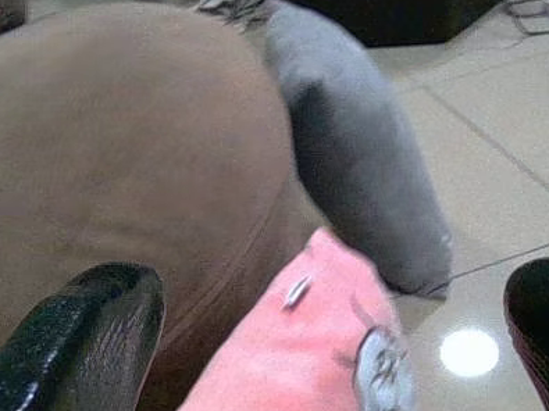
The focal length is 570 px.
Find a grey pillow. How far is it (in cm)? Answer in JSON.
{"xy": [362, 167], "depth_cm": 65.9}
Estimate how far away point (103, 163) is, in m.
0.433
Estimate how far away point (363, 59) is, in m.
0.657
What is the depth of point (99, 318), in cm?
7.5
